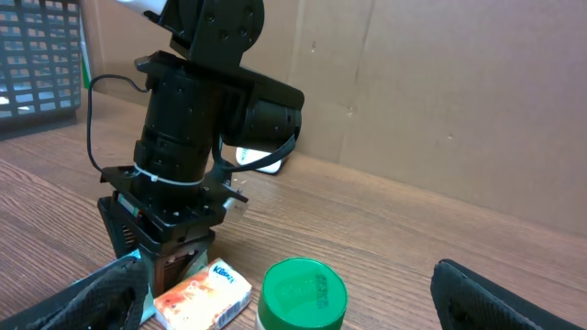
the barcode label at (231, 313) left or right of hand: Left.
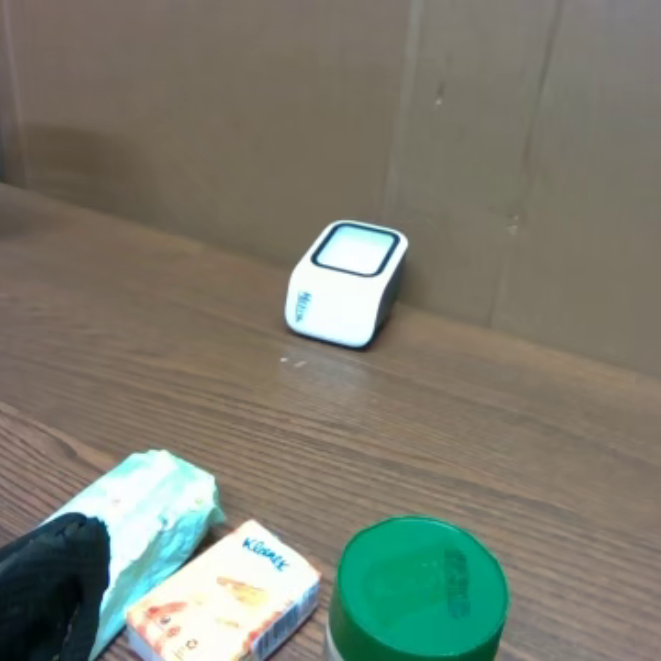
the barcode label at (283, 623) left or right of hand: Left.
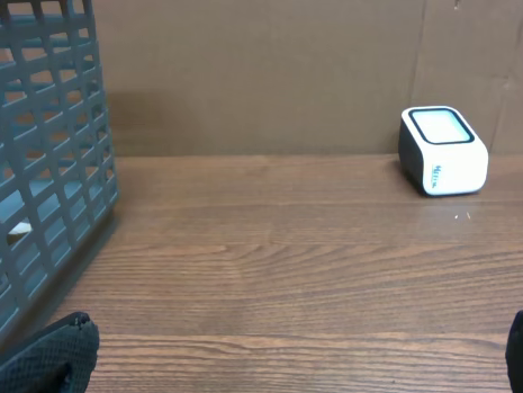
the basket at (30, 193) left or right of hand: Left.
